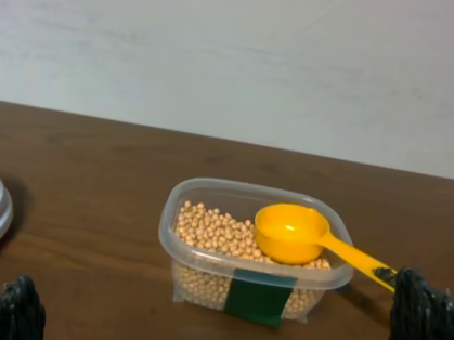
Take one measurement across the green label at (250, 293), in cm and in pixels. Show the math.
Physical size ~ 4.6 cm
Opposite edges: (229, 288), (285, 303)
Size in the image = sqrt((285 - 229)**2 + (303 - 288)**2) = 58 px
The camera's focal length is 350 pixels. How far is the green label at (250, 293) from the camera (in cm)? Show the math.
Depth = focal length * physical size / size in the image = 350 * 4.6 / 58 = 27.8 cm
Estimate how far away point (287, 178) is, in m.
0.527
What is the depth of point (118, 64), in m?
0.563
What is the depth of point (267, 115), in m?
0.597
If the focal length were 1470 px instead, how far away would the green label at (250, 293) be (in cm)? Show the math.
Depth = focal length * physical size / size in the image = 1470 * 4.6 / 58 = 116.6 cm
